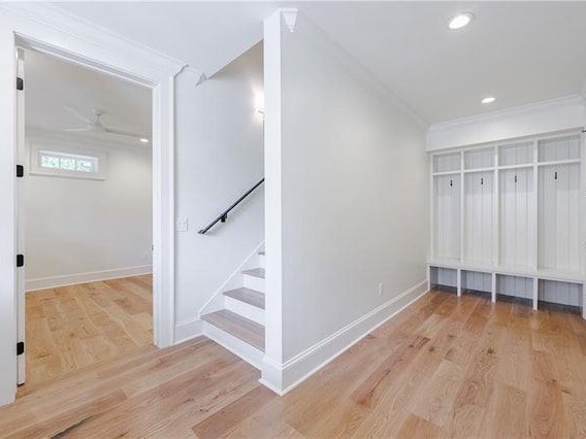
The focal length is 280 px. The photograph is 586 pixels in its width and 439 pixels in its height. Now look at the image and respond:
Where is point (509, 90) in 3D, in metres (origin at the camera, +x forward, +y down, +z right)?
(2.92, -1.37, 2.28)

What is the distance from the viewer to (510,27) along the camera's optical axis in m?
1.94

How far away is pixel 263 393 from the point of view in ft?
5.79

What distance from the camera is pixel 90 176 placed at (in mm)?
4751

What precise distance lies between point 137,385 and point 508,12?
3474 mm

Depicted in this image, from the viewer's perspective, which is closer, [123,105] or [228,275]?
[228,275]

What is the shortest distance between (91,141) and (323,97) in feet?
15.0

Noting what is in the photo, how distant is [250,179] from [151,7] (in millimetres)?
1653

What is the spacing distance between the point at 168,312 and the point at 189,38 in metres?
2.22

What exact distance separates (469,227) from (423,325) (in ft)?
6.57

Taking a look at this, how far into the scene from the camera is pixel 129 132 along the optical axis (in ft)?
14.6

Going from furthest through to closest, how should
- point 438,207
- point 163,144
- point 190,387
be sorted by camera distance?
point 438,207 → point 163,144 → point 190,387

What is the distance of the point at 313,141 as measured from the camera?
2.04m

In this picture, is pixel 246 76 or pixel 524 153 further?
pixel 524 153

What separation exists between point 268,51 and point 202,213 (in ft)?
4.99

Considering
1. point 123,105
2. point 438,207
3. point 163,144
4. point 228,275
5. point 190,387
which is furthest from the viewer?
point 438,207

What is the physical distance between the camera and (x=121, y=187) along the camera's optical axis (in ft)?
16.8

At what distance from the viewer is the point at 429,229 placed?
164 inches

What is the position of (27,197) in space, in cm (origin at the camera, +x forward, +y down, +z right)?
(424, -34, -410)

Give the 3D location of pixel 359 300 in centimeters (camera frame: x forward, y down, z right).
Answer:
(257, 75, 62)

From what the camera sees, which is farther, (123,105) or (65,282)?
(65,282)

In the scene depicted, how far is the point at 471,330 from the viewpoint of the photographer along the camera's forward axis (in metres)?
2.73

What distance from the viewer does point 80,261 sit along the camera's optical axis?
4.65 metres
